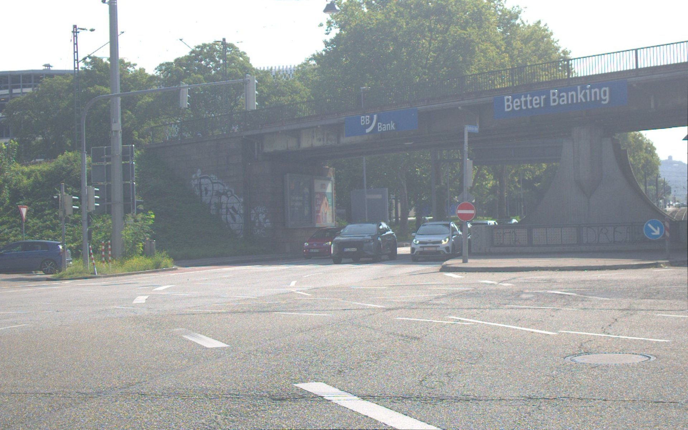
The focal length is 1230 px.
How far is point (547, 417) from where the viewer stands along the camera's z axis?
27.1 feet

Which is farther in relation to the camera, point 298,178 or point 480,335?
point 298,178

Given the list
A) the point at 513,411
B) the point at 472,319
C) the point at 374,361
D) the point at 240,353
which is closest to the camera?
the point at 513,411

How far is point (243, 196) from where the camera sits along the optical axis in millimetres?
64689

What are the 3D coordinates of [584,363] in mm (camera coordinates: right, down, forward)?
(2139, 1340, 10822)

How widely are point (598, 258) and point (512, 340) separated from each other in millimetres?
26264

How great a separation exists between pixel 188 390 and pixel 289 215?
174ft

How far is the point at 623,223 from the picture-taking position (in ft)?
152

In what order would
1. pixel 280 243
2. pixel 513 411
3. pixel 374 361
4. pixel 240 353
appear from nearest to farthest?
pixel 513 411, pixel 374 361, pixel 240 353, pixel 280 243

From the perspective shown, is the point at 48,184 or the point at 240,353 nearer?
the point at 240,353

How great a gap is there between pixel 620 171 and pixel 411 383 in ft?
124

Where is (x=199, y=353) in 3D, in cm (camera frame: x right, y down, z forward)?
(-145, 144, 1247)

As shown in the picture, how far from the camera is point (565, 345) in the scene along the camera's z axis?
1231cm

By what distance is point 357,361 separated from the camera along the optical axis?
37.3 ft

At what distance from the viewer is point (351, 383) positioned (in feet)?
32.9

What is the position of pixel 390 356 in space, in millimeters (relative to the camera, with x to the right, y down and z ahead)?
(460, 1380, 11685)

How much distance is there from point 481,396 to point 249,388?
1910 mm

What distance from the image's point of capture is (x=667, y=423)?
25.9 ft

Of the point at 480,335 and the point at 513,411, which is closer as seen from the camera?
the point at 513,411

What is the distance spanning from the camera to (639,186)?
4610 centimetres

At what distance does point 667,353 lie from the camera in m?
11.4

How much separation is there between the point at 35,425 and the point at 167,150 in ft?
206

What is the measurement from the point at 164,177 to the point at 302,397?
197 feet
